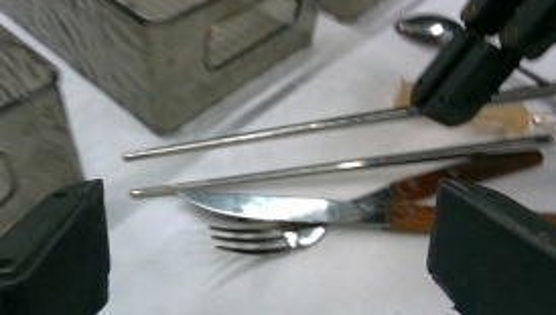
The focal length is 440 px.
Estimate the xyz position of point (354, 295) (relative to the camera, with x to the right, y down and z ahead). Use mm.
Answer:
(35, 64, 206)

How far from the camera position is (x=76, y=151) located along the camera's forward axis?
0.658 feet

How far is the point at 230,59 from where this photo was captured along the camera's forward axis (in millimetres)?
262

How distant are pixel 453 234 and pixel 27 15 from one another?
312mm

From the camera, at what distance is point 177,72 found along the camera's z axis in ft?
0.758

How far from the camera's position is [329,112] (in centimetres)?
29.0

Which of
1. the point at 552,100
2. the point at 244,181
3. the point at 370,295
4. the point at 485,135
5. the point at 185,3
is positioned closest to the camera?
the point at 370,295

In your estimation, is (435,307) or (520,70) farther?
(520,70)

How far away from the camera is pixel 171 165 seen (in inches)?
9.63

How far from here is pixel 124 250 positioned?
20.6 cm

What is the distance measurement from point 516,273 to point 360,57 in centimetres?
27.4

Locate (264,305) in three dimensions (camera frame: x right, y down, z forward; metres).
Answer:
(-0.006, 0.067, 0.198)

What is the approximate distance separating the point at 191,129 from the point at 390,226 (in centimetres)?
12.7

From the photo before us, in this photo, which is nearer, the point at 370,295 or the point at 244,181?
the point at 370,295

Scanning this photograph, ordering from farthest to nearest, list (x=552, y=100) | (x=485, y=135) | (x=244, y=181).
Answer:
(x=552, y=100)
(x=485, y=135)
(x=244, y=181)

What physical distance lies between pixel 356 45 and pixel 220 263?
21.0cm

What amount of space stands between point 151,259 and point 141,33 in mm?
108

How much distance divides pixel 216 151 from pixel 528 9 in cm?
16.2

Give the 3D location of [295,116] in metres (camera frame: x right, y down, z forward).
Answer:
(0.010, -0.026, 0.283)

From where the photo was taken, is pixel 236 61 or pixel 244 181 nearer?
pixel 244 181

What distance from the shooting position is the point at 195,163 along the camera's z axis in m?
0.248

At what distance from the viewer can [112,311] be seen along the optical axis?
0.186m

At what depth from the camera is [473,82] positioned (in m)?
0.201
